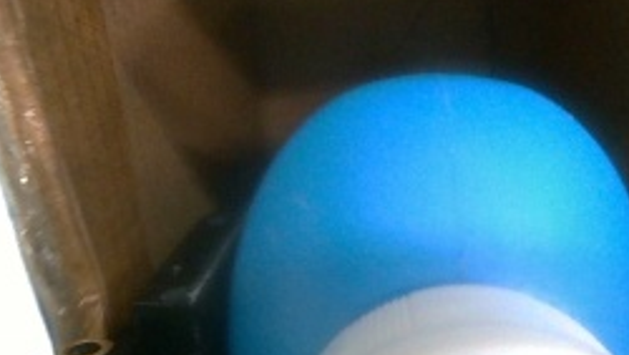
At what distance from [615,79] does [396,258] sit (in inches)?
2.57

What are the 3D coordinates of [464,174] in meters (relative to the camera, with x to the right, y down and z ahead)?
(0.020, 0.000, 0.071)

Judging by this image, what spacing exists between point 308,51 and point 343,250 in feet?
0.505

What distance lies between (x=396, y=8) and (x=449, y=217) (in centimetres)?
15.7

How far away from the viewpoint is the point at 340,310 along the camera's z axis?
2.72 inches

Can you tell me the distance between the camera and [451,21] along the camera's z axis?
208 millimetres

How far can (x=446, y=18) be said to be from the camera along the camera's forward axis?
0.208 meters

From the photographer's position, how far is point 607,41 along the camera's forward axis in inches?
4.27

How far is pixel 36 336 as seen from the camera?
25.8cm

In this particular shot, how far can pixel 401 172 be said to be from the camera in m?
0.072

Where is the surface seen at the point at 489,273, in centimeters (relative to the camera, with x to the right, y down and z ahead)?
(2.2, 1.2, 6.7)

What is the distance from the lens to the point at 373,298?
0.223 ft

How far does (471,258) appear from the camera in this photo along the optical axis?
0.067m

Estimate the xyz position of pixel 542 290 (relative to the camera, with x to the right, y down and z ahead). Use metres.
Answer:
(0.029, 0.015, 0.067)

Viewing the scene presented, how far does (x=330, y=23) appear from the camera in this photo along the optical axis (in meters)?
0.211

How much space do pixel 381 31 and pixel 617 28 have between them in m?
0.104
